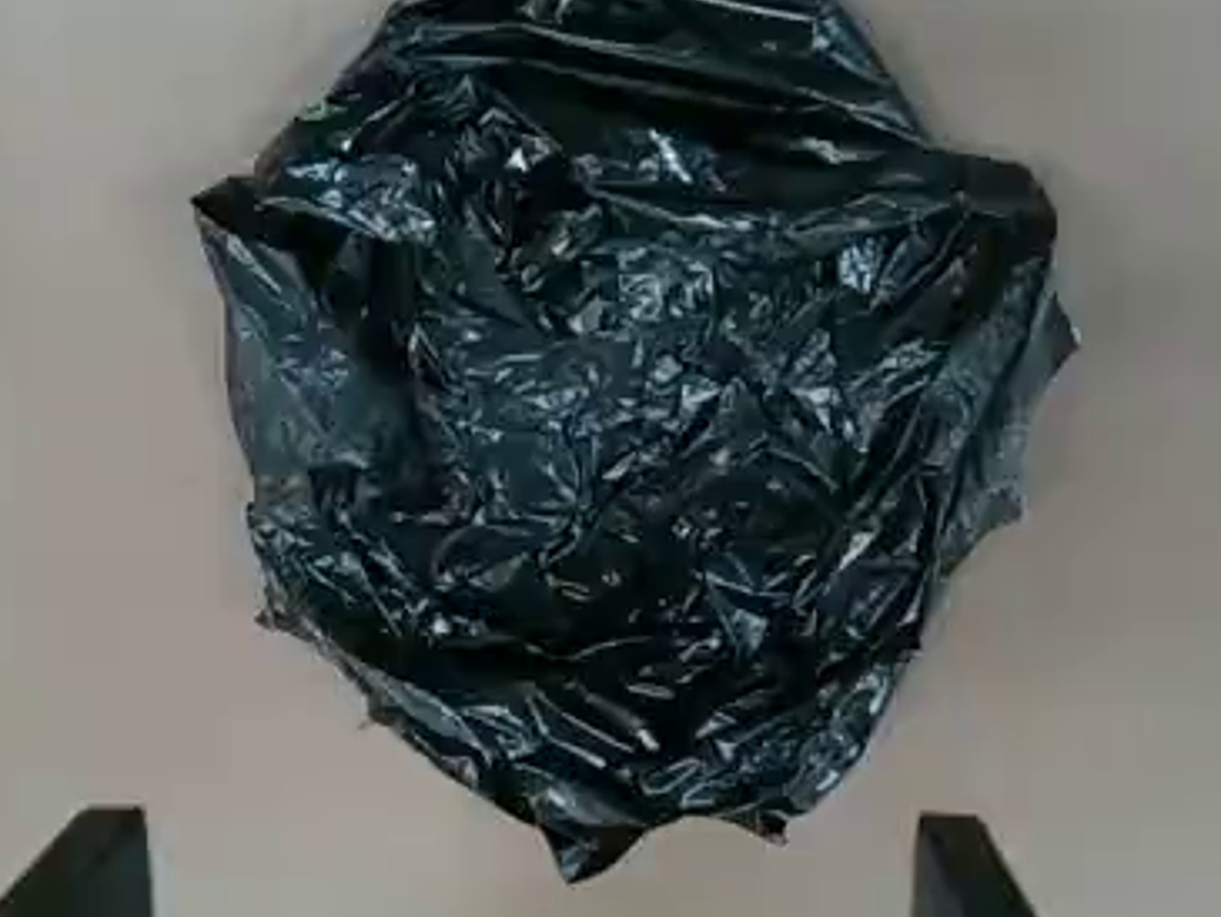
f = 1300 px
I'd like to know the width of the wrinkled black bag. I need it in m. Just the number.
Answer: 0.322
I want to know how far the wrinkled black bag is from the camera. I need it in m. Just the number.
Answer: 0.544
